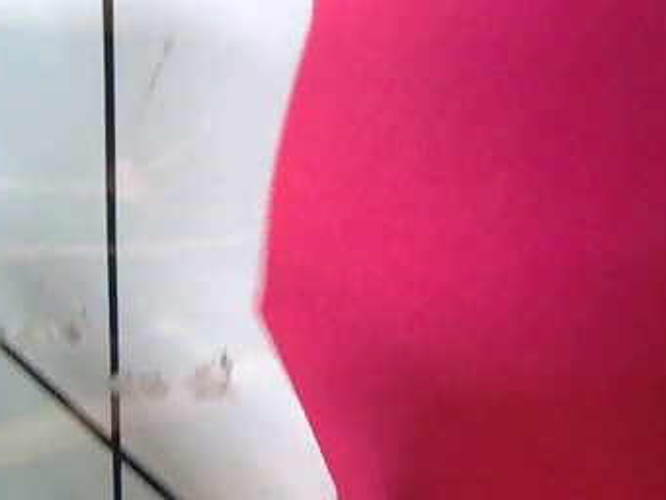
Tell me which of point (381, 290) and point (204, 51) sits nearer to the lens.
Answer:
point (381, 290)
How far is point (41, 379) away from point (645, 135), in centimeters? Leave out the unit.
Answer:
16.1
What's the camera's distance to point (186, 499), in centimeters? Leave out the unit.
Answer:
14.0
When you look at this photo, can you tell me which of the two, point (41, 379) or point (645, 135), is positioned farther away from the camera that took it?
Answer:
point (41, 379)
What's the camera's distance to point (303, 403), in centimeters? Leave out the unit.
Answer:
10.4
Tell me the distance from the viewpoint to point (317, 71). In centimeters, please. Leave out the unit.
Answer:
9.1
